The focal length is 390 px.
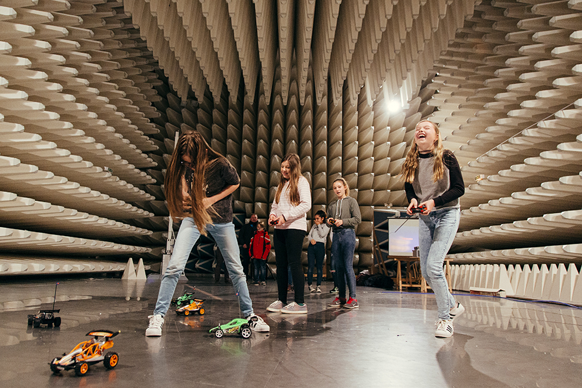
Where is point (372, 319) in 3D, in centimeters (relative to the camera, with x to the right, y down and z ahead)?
(66, 101, 316)

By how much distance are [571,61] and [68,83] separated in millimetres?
6544

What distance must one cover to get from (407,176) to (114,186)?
5718 mm

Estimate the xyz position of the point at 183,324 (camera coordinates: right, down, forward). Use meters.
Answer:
(-0.74, 0.90, 2.69)

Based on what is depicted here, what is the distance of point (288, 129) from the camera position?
9.46 meters

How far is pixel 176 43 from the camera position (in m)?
7.77

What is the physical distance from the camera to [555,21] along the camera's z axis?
4316mm

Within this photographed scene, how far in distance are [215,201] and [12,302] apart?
2.45m

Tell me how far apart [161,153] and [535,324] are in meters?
8.49

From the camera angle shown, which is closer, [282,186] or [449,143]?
[282,186]

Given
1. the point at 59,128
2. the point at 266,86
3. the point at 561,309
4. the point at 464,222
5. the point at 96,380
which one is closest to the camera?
the point at 96,380

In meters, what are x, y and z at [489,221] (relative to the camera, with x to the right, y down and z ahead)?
(3.48, 0.48, 6.85)

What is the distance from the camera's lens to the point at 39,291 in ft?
14.9

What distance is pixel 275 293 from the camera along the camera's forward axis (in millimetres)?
5410

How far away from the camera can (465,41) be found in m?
7.30

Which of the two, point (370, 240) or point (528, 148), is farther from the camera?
point (370, 240)

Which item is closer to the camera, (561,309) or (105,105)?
(561,309)

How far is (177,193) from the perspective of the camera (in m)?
2.49

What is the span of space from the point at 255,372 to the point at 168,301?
3.41 feet

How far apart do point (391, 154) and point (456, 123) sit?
1724mm

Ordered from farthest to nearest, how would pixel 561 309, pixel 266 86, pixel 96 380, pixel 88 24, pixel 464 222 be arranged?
pixel 266 86
pixel 464 222
pixel 88 24
pixel 561 309
pixel 96 380

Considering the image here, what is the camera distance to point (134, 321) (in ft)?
8.92

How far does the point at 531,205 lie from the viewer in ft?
17.3
